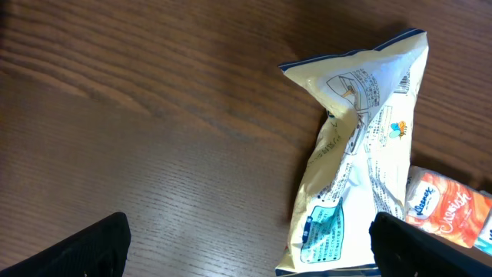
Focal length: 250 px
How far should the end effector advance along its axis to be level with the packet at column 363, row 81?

About 9.9 centimeters along the axis.

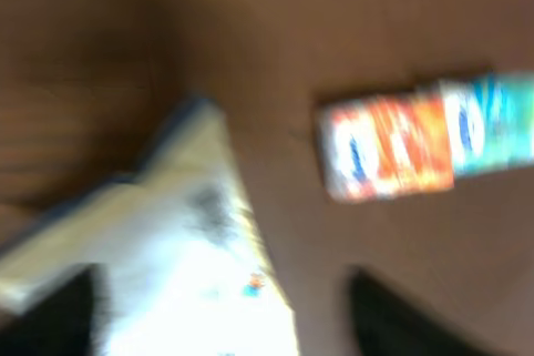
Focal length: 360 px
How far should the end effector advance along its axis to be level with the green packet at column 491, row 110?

About 14.7 centimeters along the axis.

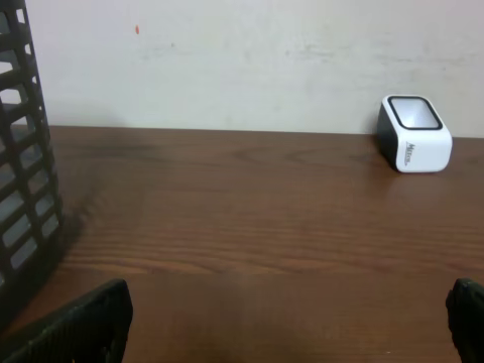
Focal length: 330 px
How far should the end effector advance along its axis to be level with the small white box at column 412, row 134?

About 38.1 centimeters along the axis.

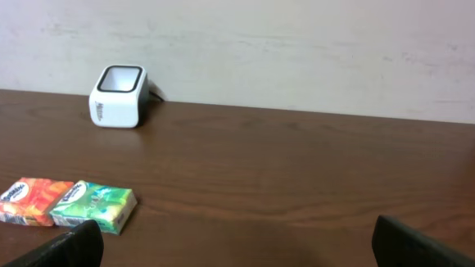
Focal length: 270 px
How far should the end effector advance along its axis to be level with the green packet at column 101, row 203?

About 16.2 centimeters along the axis.

